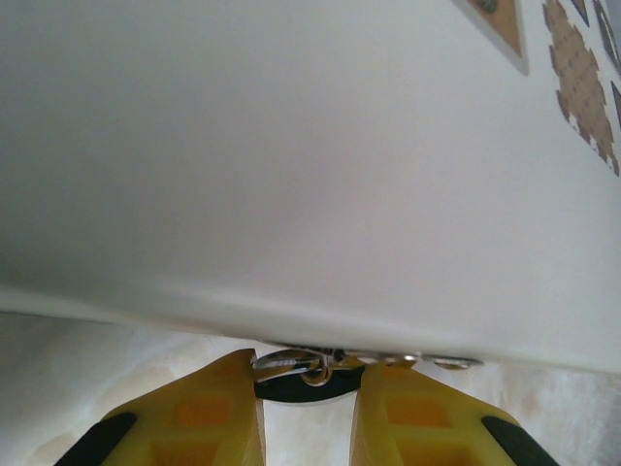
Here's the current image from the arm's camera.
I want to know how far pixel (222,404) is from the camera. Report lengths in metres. 0.071 m
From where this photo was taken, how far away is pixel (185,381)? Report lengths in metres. 0.076 m
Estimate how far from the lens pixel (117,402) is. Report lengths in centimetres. 11.5 cm
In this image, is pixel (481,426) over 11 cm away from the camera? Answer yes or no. no
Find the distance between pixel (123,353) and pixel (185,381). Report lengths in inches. 2.1 in
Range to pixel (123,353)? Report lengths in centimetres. 11.7 cm
